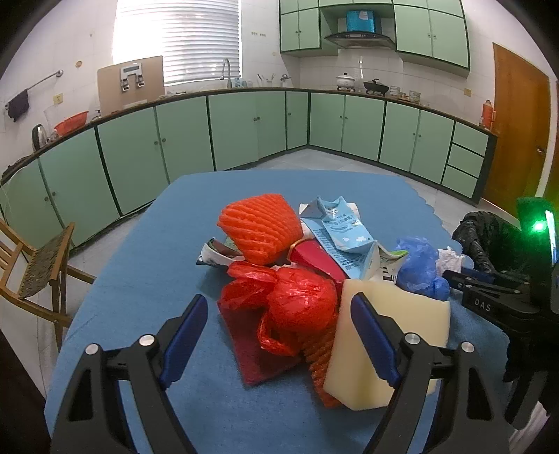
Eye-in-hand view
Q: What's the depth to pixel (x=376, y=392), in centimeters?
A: 8.6
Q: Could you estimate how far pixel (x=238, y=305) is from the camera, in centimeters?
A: 15.1
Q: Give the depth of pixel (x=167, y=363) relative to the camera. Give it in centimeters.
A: 6.1
